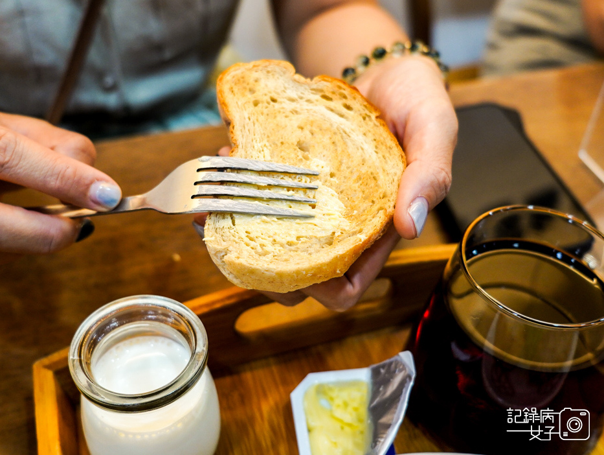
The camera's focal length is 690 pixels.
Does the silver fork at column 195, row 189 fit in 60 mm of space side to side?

yes

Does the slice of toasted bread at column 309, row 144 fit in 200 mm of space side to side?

yes

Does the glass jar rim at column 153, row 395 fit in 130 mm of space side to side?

yes

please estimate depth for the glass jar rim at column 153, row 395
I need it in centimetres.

25.6

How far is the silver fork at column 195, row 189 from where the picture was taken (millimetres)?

303

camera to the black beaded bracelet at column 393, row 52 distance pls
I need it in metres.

0.423

